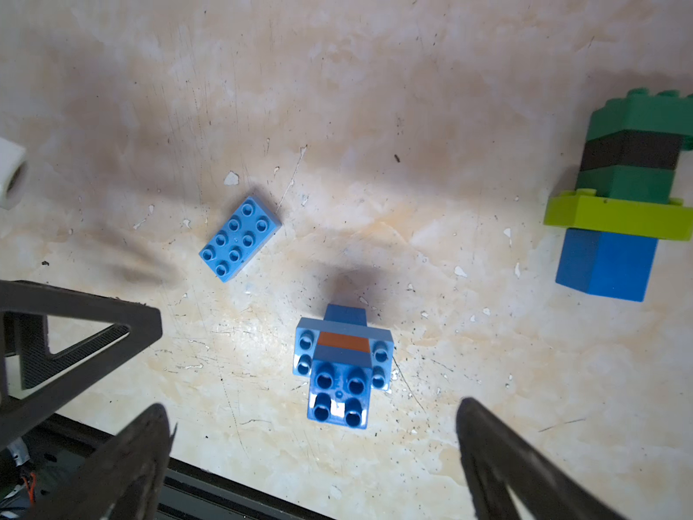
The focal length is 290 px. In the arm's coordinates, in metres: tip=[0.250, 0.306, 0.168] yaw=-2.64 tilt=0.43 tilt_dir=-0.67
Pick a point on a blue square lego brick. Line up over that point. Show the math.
Blue square lego brick: at (253, 225)
Where the gripper would land: (345, 305)
Error right in the image ≈ -0.072 m
Error up in the image ≈ 0.060 m
Image right, in the arm's axes = (cos(yaw), sin(yaw)) = (cos(-2.64), sin(-2.64)) = (-0.877, -0.481)
Image up, in the arm's axes = (-sin(yaw), cos(yaw)) = (0.481, -0.877)
Move = error right × image right + error up × image up = -0.072 × (-0.877, -0.481) + 0.060 × (0.481, -0.877) = (0.092, -0.018) m
New position = tip + move = (0.250, 0.306) + (0.092, -0.018) = (0.342, 0.288) m
Length of the move = √(0.092² + (-0.018)²) = 0.094 m
Already lined up (within 0.02 m)? 0.094 ≥ 0.02, so no
